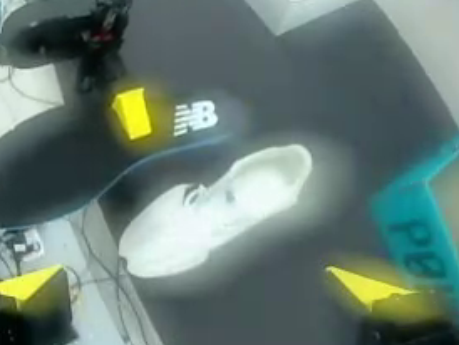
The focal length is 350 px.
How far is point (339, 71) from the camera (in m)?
0.630
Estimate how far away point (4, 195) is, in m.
0.238
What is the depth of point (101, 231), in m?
1.175
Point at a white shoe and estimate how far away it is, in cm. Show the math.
Pixel: (175, 233)
Endpoints: (126, 264), (306, 150)
Apparent size = √((306 - 126)² + (264 - 150)²) = 213 px
Actual size ≈ 28.1 cm
Depth = focal length · actual size / apparent size = 350 · 28.1 / 213 = 46.2 cm
